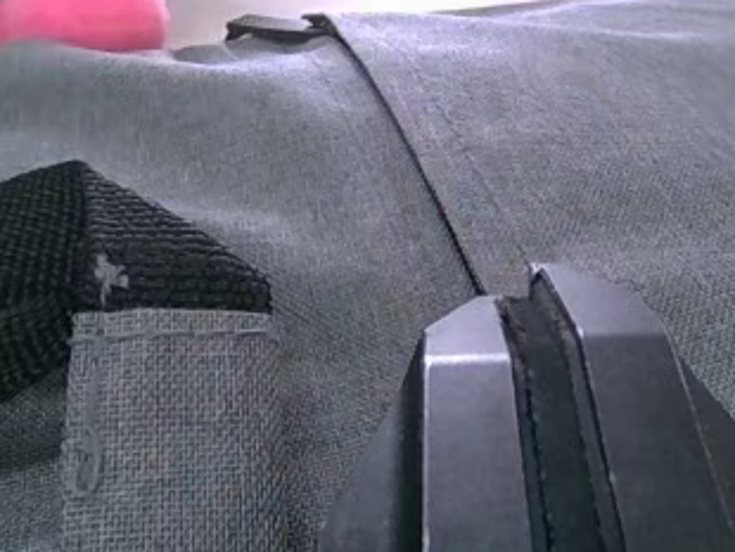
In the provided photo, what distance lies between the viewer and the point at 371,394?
111 mm

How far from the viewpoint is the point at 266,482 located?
0.306 ft

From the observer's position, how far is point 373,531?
64 millimetres

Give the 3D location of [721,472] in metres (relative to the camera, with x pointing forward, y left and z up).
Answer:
(0.064, -0.025, -0.014)

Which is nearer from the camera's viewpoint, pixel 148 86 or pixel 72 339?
pixel 72 339

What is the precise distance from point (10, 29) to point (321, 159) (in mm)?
123

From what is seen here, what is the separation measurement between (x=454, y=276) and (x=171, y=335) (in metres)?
0.04

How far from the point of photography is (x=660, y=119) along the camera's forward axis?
15.3 centimetres

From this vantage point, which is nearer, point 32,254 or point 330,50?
point 32,254

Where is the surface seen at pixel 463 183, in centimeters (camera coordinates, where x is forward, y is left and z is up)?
(13.8, -1.4, 1.4)

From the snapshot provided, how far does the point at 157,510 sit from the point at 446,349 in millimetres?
31

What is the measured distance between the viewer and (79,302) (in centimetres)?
10.7

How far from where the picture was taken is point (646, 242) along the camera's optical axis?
12.6 cm

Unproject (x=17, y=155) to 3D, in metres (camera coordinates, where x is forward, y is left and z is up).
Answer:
(0.159, 0.058, 0.020)

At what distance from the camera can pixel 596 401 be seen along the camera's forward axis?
0.223 feet

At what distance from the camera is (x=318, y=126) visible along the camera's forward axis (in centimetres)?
15.4

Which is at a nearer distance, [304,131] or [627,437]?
[627,437]

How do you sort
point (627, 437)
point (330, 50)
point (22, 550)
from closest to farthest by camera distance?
point (627, 437) < point (22, 550) < point (330, 50)

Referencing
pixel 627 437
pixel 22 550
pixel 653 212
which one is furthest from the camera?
pixel 653 212

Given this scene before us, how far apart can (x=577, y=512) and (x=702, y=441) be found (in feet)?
0.04

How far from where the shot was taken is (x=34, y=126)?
16.6 centimetres
